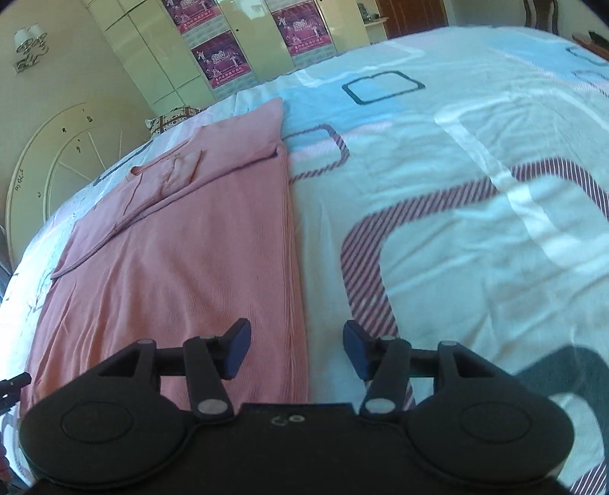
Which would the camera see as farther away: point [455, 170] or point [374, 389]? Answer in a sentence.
Of point [455, 170] and point [374, 389], the more remote from the camera is point [455, 170].
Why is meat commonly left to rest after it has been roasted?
Resting allows the juices to redistribute, so that the meat remains moist when it is carved.
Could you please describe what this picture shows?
The picture shows a folded pink garment lying on a bed with a patterned light-coloured cover, viewed from above a black gripper, with cream cabinets and a wooden door in the background.
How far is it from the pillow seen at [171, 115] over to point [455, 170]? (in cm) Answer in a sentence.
Going straight from the pillow seen at [171, 115] to point [455, 170] covers 189.1 cm.
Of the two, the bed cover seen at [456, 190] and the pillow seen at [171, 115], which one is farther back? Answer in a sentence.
Given the bed cover seen at [456, 190] and the pillow seen at [171, 115], the farther one from the lens is the pillow.
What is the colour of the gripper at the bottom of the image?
Black.
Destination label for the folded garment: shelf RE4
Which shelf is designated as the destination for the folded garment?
The folded garment should go to shelf RE4.
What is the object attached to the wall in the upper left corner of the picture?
It is a wall-mounted light fixture.
